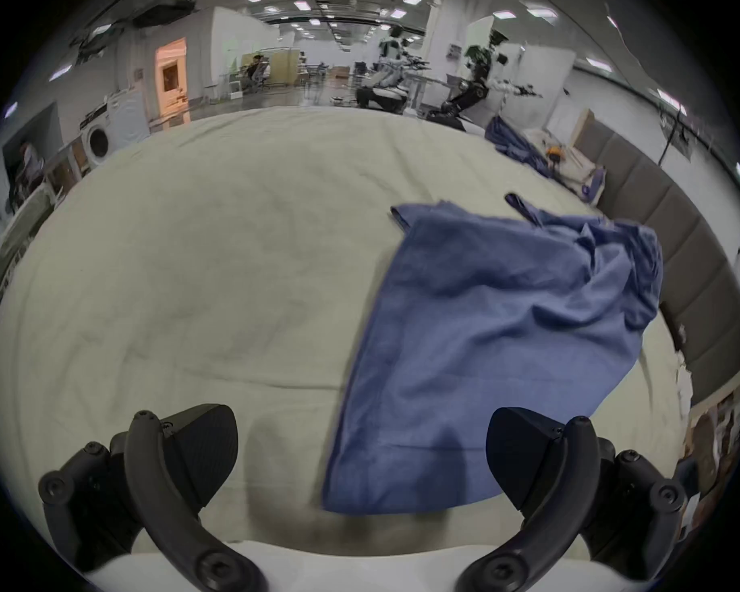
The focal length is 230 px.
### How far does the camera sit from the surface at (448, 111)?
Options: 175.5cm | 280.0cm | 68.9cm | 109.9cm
175.5cm

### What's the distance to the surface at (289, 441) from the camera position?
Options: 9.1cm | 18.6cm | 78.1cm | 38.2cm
9.1cm

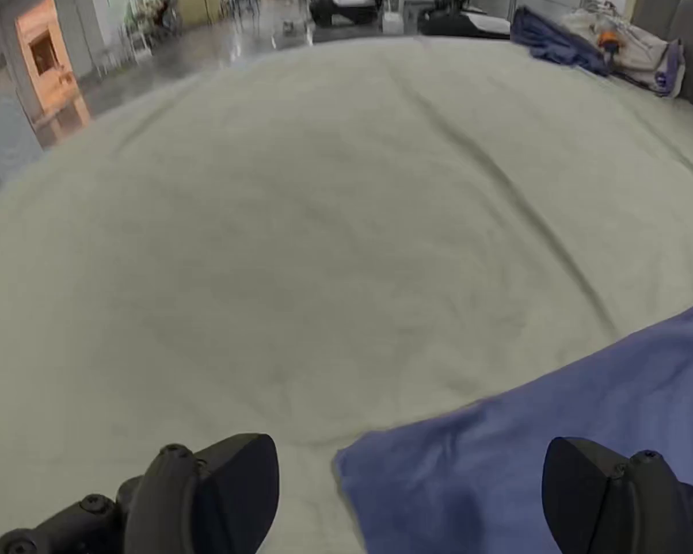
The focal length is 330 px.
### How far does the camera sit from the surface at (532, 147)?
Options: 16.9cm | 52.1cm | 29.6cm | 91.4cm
29.6cm

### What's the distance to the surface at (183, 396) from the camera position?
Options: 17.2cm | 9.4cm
17.2cm

